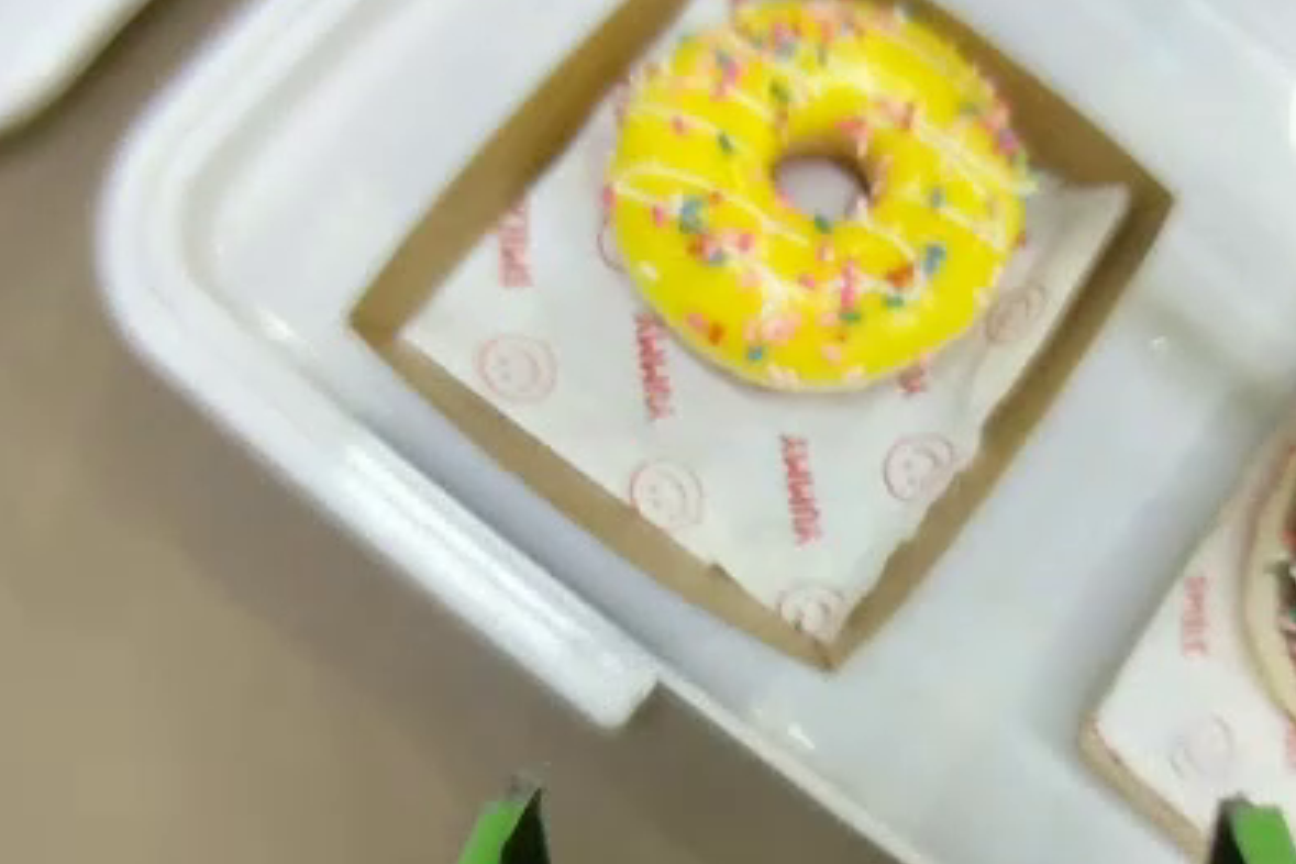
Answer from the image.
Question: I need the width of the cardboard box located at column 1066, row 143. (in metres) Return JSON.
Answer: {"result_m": 0.136}

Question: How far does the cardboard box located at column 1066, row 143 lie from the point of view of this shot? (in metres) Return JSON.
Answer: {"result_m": 0.271}

